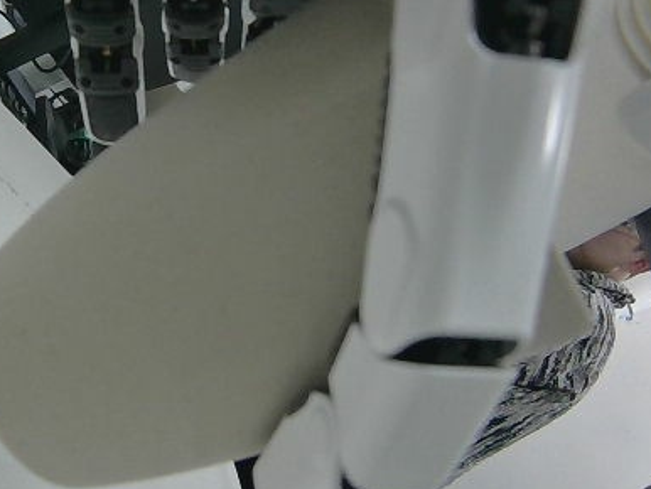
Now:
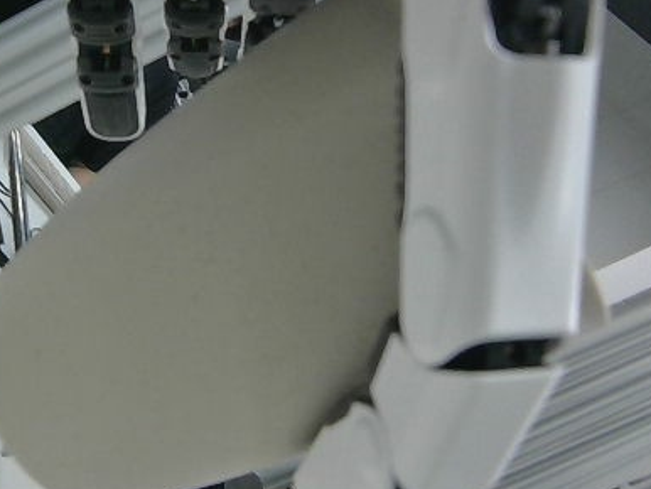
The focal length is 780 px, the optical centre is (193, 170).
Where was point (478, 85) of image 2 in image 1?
moved
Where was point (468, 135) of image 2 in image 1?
moved
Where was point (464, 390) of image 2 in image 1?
moved
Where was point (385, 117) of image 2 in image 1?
moved
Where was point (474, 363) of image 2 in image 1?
on the gripper
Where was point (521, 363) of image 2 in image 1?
on the gripper
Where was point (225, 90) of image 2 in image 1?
moved
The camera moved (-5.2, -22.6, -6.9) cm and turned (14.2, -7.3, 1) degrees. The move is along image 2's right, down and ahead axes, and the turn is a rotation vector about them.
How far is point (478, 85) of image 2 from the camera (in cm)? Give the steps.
In image 1: it moved, so can't triangulate
Depth by eye ≈ 7.5 cm
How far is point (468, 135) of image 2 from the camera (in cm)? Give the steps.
In image 1: it moved, so can't triangulate
Depth by eye ≈ 7.7 cm
